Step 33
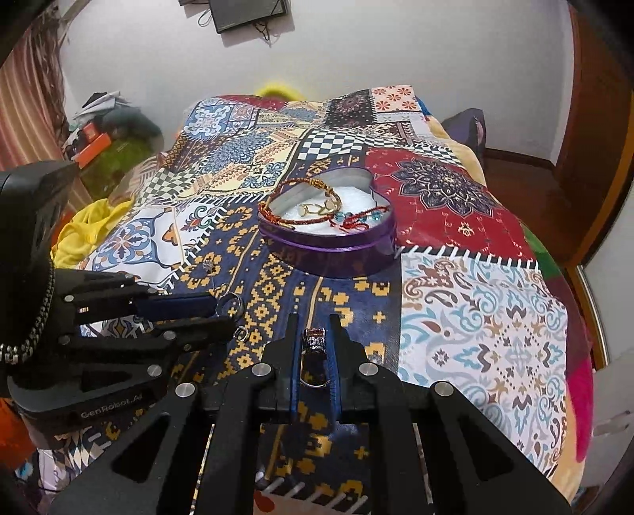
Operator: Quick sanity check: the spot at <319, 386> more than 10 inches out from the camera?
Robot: No.
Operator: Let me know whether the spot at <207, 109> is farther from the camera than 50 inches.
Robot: No.
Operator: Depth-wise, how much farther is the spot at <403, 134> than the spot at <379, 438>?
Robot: 17 inches.
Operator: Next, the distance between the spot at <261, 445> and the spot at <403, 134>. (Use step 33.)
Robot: 23 inches.
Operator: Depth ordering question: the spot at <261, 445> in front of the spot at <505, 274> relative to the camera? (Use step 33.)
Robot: Yes.
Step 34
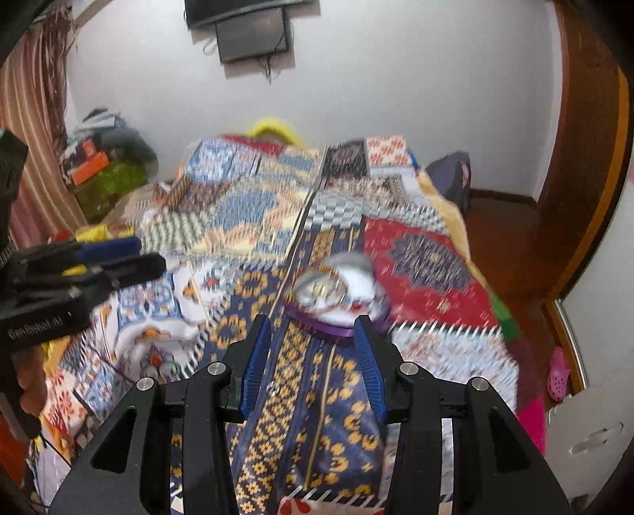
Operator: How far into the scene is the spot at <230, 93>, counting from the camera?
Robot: 45 inches.
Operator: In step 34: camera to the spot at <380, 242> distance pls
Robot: 12 inches.
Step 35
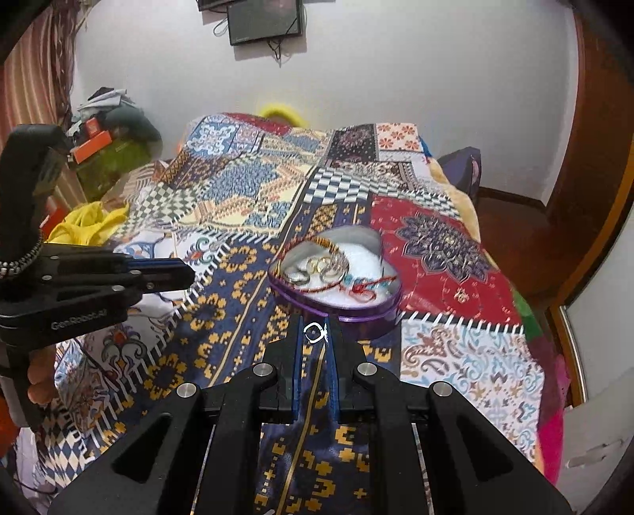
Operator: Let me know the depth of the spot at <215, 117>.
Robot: 24 inches.
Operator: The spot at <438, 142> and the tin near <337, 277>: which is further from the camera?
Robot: The spot at <438, 142>.
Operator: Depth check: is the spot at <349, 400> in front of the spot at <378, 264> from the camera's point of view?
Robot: Yes.
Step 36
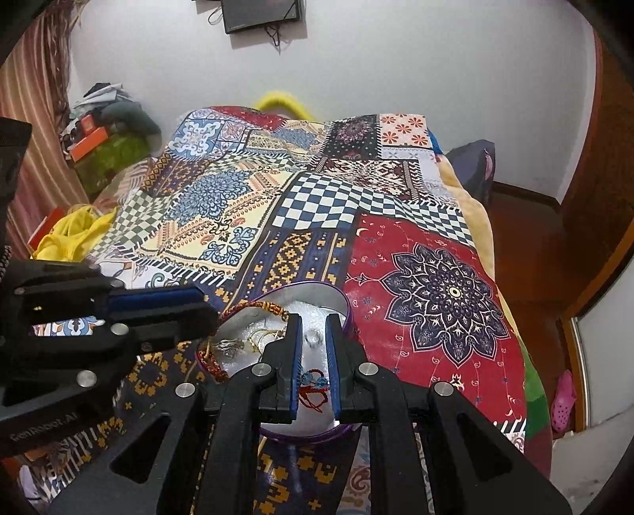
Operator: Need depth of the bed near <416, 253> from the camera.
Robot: 8 inches.
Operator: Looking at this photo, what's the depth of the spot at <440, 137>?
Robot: 44 inches.
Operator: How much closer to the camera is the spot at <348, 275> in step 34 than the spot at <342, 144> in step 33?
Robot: 2 inches.
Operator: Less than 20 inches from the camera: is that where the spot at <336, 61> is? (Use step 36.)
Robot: No.
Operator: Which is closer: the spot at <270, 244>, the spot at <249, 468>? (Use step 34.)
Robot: The spot at <249, 468>.
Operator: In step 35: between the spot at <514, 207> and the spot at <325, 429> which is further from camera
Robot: The spot at <514, 207>.
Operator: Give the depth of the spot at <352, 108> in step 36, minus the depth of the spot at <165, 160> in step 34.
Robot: -14 inches.
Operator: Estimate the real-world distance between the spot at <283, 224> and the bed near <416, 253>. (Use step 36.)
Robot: 5 inches.
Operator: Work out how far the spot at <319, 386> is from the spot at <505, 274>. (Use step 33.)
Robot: 6 inches.
